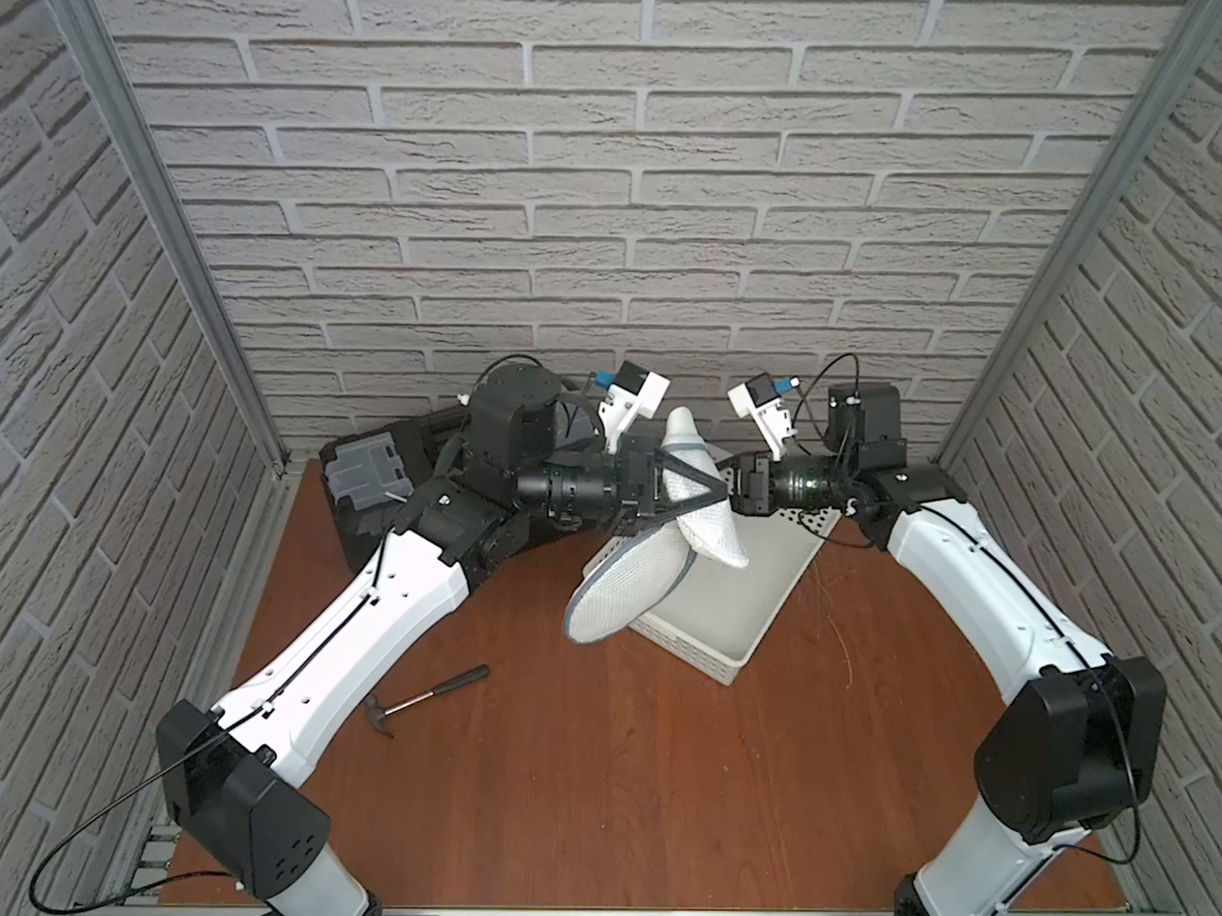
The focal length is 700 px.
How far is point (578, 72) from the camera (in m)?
0.80
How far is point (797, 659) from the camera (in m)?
0.99
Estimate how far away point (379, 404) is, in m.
1.19
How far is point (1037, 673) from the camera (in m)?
0.48
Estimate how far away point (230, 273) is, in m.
0.99
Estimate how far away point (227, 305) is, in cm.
103.2
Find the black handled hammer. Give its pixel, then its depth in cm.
(376, 708), 92.7 cm
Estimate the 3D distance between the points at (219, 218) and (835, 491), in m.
0.86
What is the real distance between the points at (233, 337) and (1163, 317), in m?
1.22
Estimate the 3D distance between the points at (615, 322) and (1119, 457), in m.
0.68
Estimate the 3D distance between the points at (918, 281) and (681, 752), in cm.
74.5
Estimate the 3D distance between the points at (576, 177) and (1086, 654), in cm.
76.1
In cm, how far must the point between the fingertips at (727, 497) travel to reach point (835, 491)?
12.9
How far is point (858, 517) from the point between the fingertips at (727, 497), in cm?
12.9
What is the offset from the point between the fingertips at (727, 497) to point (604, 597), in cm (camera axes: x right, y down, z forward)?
-10.5, 9.1, 4.2
